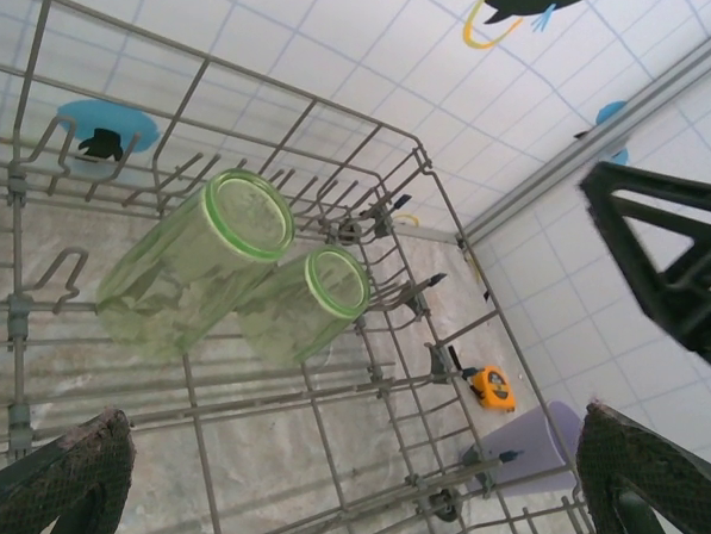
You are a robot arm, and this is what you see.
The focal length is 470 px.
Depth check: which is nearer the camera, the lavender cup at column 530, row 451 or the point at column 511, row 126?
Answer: That would be the lavender cup at column 530, row 451.
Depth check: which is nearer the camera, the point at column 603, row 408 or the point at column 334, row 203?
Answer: That would be the point at column 603, row 408.
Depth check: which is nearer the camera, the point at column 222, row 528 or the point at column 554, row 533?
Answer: That would be the point at column 222, row 528.
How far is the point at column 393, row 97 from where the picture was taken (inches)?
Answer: Maybe 21.1 inches.
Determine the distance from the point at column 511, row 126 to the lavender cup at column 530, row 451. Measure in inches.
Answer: Just about 17.1 inches.
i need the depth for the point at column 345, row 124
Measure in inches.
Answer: I'd estimate 21.6 inches.
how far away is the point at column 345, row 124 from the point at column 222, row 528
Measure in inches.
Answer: Just about 16.8 inches.
